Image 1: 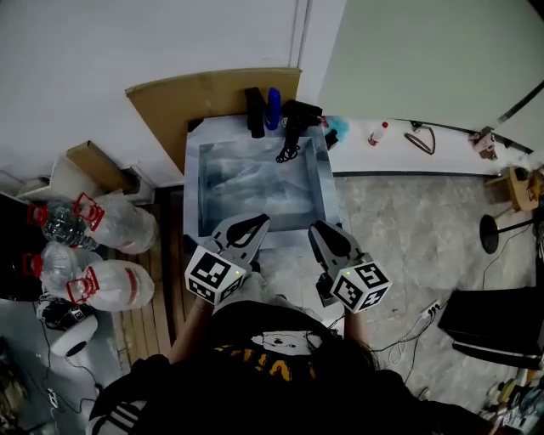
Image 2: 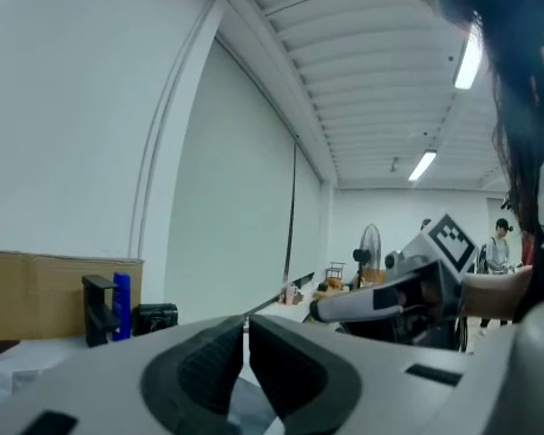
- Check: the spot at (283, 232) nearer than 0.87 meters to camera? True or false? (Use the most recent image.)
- false
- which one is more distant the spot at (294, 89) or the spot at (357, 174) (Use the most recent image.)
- the spot at (357, 174)
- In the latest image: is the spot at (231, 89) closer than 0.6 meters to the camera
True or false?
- false
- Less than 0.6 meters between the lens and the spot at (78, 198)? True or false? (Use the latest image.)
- true
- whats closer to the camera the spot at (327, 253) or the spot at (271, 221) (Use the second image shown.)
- the spot at (271, 221)
